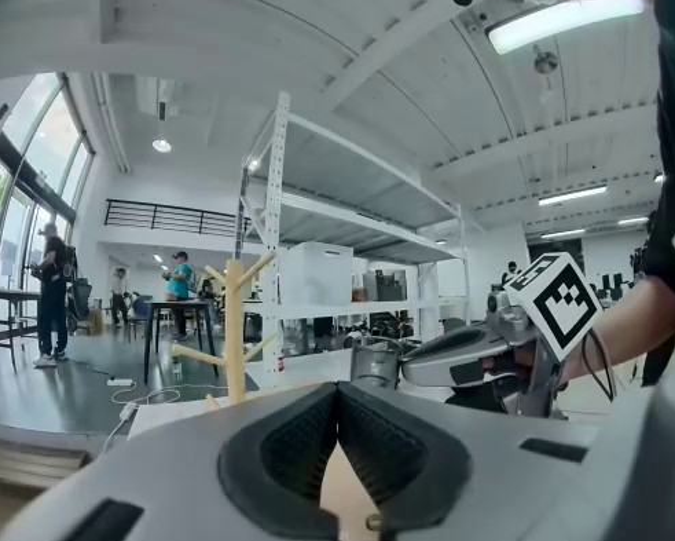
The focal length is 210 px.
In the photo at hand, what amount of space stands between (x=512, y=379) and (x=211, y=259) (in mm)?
6393

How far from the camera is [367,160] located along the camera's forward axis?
1106 millimetres

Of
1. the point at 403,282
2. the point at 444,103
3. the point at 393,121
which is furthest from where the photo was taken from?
the point at 393,121

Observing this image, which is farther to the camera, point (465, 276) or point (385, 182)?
point (465, 276)

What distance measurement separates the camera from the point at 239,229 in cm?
116.5

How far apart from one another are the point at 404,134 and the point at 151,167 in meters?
6.12

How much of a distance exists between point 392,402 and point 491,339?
15.0 centimetres

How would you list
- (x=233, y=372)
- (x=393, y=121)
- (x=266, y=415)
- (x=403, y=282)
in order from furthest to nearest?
1. (x=393, y=121)
2. (x=403, y=282)
3. (x=233, y=372)
4. (x=266, y=415)

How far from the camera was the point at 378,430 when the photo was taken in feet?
0.23

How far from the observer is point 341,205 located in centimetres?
169.0

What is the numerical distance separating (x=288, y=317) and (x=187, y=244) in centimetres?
578.9

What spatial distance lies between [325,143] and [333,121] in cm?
103.7

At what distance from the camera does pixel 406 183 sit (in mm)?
1350

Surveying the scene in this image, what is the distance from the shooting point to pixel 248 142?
13.703 ft

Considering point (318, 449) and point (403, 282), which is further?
point (403, 282)

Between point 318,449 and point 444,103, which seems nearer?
point 318,449

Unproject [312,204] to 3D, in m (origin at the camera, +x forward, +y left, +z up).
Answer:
(0.815, 0.099, 0.267)

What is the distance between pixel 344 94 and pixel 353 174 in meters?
0.86

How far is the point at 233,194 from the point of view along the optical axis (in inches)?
218.58

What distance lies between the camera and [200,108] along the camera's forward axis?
10.138ft

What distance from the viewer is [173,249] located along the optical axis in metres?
4.61

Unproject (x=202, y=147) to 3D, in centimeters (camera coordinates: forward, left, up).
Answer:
(423.3, 333.8, 310.6)

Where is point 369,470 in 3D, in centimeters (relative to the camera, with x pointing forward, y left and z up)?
(7.1, -1.5, -9.1)
